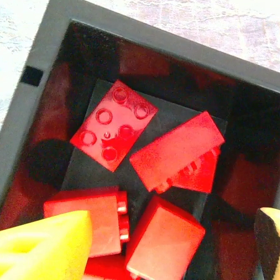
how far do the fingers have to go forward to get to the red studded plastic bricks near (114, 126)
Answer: ~62 mm
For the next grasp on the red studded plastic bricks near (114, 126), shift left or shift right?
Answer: left
